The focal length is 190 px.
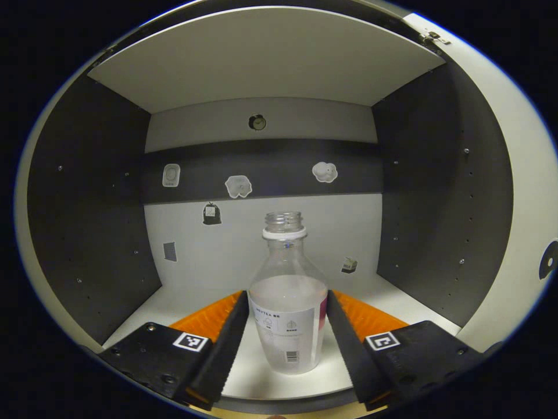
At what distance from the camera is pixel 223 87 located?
0.832 feet

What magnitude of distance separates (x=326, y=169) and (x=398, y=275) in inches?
10.49

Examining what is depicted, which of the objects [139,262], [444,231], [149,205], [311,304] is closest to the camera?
[311,304]

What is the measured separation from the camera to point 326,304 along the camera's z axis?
0.421 feet

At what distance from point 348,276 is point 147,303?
1.372 ft

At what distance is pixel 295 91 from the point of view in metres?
0.284

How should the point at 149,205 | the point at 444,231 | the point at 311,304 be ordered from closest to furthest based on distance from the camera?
the point at 311,304
the point at 444,231
the point at 149,205

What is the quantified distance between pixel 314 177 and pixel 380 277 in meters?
0.281

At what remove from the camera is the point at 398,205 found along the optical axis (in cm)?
28.6

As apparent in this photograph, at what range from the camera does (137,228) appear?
10.94 inches

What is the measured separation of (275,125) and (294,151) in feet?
0.214

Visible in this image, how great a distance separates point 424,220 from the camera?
8.67 inches

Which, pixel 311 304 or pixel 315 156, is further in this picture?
pixel 315 156

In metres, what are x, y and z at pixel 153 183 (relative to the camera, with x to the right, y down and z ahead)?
(-0.248, -0.058, 0.303)

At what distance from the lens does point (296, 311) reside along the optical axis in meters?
0.102

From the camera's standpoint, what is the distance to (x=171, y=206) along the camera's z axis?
1.020 ft

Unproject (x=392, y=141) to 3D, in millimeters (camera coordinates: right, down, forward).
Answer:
(211, -148, 281)

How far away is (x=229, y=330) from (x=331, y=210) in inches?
11.19

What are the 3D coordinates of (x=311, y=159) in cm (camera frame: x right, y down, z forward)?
(5.7, -10.2, 31.6)

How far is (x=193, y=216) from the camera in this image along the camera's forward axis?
0.316 m

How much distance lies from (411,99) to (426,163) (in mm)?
129

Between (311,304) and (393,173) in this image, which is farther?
(393,173)

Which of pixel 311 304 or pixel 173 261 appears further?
pixel 173 261
